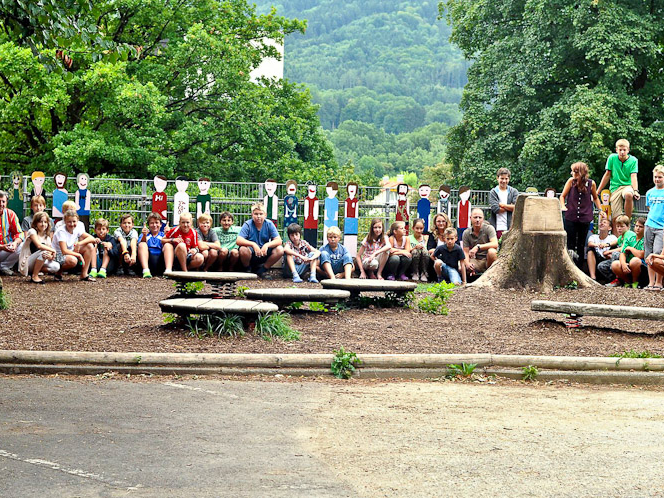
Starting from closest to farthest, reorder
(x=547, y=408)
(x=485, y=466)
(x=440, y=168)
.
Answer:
(x=485, y=466) < (x=547, y=408) < (x=440, y=168)

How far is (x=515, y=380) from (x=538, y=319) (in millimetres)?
3204

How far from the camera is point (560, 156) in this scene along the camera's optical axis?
29867mm

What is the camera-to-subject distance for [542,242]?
14379 millimetres

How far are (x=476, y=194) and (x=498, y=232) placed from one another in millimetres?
2589

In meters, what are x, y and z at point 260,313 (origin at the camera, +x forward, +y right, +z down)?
(9.62, -0.73, 0.66)

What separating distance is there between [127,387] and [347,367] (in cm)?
188

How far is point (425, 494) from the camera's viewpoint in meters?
4.81

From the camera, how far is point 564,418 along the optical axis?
6612mm

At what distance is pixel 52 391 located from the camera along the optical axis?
7213 mm

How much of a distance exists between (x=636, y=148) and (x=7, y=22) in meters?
21.4

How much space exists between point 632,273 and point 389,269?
157 inches

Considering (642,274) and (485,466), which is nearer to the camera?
(485,466)

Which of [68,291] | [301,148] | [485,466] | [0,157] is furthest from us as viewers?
[301,148]

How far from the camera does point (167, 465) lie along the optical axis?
5239 mm

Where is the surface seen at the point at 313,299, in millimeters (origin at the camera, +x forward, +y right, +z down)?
(10766, -211, 575)

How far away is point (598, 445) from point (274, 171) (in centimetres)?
2864

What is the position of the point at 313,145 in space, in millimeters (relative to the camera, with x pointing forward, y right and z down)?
(38095, -746, -4170)

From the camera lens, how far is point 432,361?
8.26m

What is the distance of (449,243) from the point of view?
15.9 meters

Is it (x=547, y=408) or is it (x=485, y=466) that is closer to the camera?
(x=485, y=466)

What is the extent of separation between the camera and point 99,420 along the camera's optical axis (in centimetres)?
626

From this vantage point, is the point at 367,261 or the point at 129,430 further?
the point at 367,261
